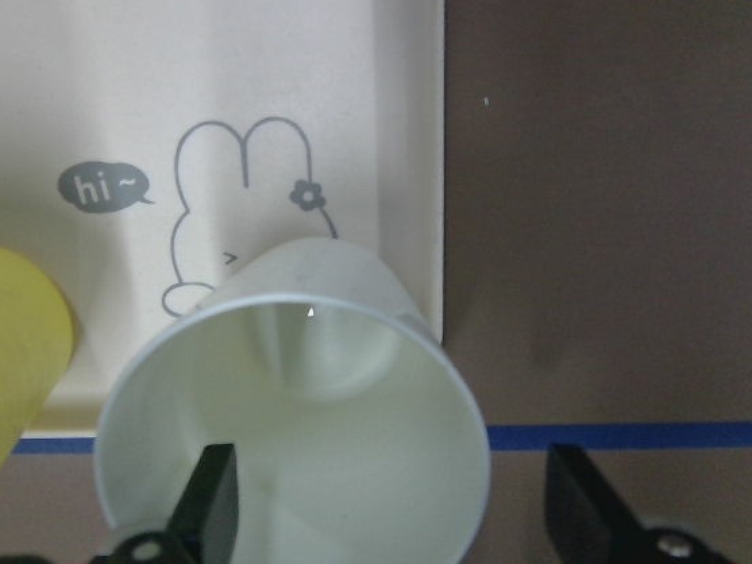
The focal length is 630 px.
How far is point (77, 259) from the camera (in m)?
0.20
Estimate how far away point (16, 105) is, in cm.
18.8
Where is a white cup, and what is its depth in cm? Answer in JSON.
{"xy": [309, 364], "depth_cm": 20.8}
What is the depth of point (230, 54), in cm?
18.3
